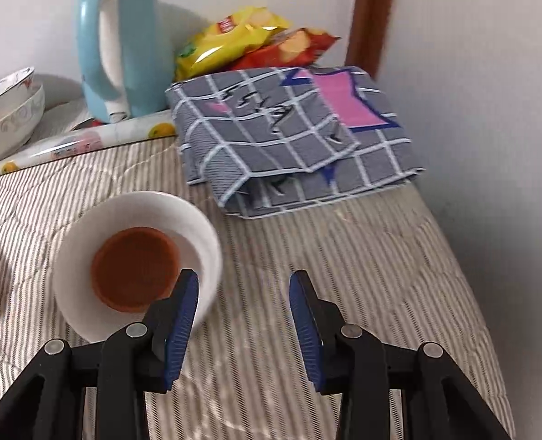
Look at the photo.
For this image, determine the depth of pixel 224,401. Answer in mm. Roughly is fine. Use a full sentence.

Looking through the camera, pixel 224,401 is about 171 millimeters away.

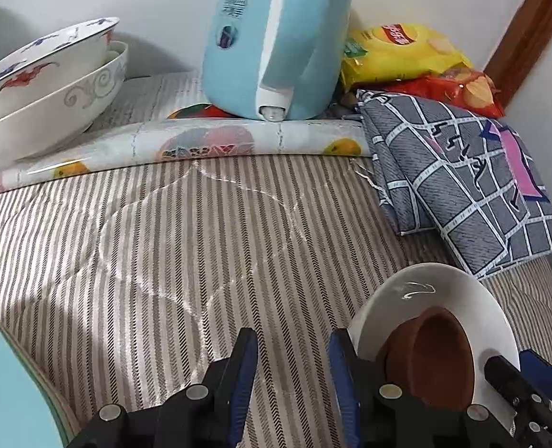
For this image, determine the depth of pixel 288,60. Answer in mm. Roughly is fine. Use a full sentence.

Looking through the camera, pixel 288,60 is about 187 millimeters away.

